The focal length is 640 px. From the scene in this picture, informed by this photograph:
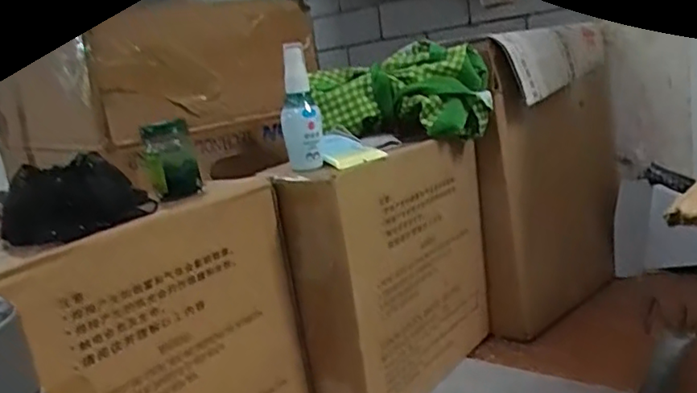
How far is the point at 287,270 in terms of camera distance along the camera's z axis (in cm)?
62.2

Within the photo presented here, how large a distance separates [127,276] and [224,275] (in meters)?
0.090

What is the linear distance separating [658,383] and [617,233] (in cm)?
39.0

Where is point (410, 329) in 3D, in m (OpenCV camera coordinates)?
(0.066, 0.141, 0.677)

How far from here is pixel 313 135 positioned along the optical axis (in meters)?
0.630

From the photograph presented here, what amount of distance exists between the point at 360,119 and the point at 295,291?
0.224m

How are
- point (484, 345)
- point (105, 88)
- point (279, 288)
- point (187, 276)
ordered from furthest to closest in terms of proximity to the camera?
point (484, 345) > point (105, 88) > point (279, 288) > point (187, 276)

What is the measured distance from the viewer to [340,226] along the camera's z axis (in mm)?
585

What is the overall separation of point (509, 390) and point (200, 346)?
34.1cm

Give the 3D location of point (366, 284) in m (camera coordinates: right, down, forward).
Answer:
(0.017, 0.084, 0.613)

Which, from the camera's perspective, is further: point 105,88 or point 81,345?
point 105,88

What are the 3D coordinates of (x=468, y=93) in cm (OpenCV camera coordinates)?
(13.6, -11.7, 72.0)

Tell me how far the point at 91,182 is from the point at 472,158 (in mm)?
464

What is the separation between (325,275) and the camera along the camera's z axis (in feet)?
1.979

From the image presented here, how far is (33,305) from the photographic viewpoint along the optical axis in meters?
0.400

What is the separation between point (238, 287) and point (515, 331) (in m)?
0.417

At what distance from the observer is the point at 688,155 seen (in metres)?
0.962

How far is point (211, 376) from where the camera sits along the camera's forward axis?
0.543m

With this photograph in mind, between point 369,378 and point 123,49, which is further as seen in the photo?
point 123,49

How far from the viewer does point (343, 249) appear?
0.587 m

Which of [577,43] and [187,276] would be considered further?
[577,43]

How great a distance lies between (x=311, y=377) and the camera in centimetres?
64.4

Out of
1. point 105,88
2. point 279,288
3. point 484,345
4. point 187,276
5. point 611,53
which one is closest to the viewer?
point 187,276
